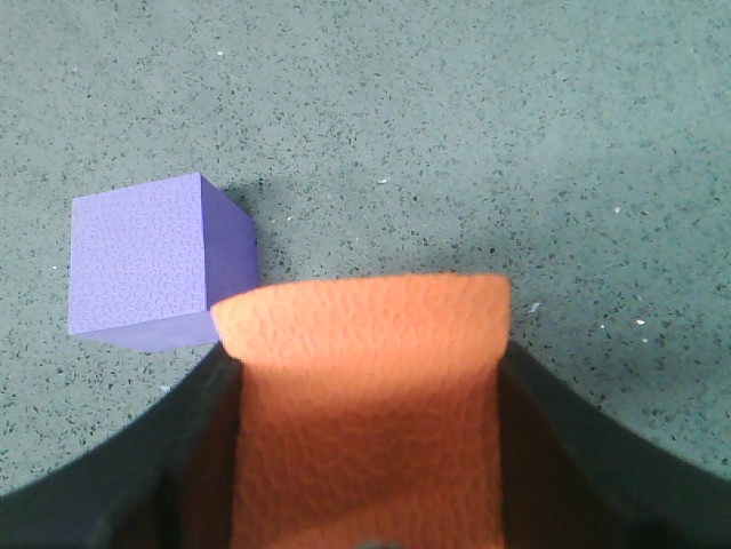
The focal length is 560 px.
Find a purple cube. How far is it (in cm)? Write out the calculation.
Location: (163, 248)
Edge pixels: (71, 269), (256, 256)
Span in pixels = sqrt((256 - 71)^2 + (269 - 256)^2) = 185 px
Real span: about 8.1 cm
Depth = focal length * real span / span in pixels = 560 * 8.1 / 185 = 24.5 cm
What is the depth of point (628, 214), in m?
0.255
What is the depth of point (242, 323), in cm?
10.4
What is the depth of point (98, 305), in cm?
22.9
